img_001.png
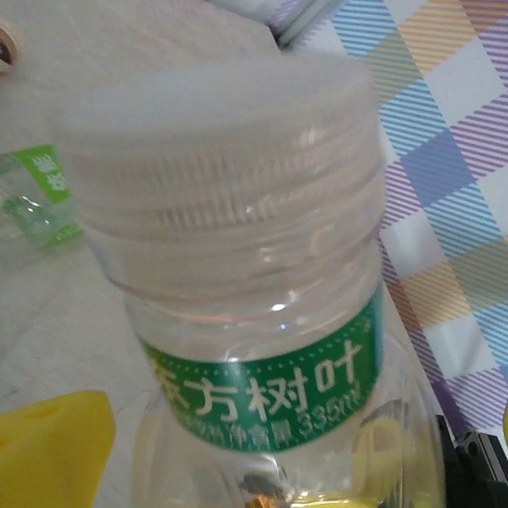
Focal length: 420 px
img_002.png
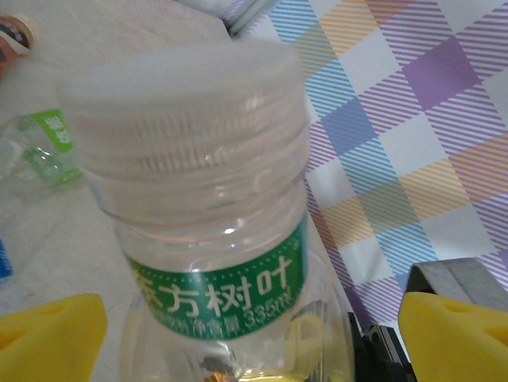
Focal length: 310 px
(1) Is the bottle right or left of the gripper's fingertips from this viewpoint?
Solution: Left.
